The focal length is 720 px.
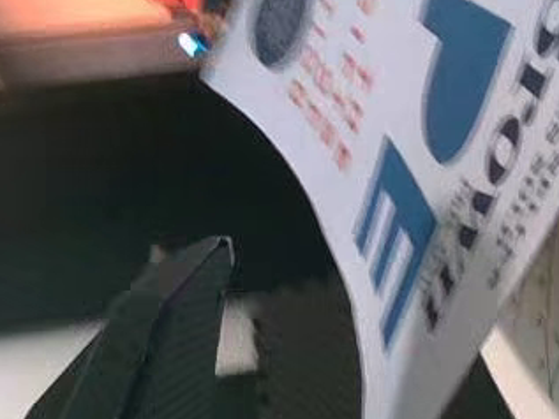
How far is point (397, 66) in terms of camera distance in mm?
113

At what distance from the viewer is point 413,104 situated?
0.105 m

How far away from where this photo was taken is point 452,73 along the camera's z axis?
94 millimetres

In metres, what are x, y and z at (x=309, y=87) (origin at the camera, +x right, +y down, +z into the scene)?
(0.007, -0.027, 0.159)

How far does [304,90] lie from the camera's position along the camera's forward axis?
16.2cm

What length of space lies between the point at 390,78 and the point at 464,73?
2.6 centimetres

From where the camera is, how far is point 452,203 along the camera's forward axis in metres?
0.088

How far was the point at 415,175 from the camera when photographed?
100 mm

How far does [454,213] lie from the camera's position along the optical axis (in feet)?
0.286

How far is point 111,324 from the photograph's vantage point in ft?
0.283

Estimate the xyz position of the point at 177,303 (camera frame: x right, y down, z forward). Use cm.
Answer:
(-1.2, 1.1, 9.0)

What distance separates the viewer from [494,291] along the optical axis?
0.074 metres

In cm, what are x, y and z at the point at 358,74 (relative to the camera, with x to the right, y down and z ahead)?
(1.5, -2.5, 13.2)
